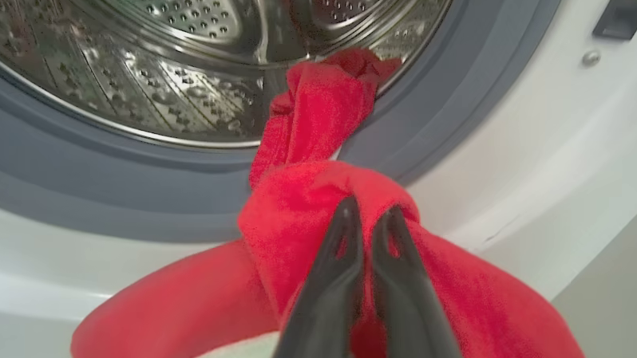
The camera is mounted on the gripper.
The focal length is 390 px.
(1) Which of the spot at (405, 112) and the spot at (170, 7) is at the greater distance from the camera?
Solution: the spot at (170, 7)
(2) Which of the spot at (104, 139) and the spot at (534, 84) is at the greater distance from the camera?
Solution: the spot at (104, 139)
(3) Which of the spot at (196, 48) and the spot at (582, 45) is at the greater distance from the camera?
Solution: the spot at (196, 48)
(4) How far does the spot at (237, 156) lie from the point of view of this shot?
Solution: 31.6 cm
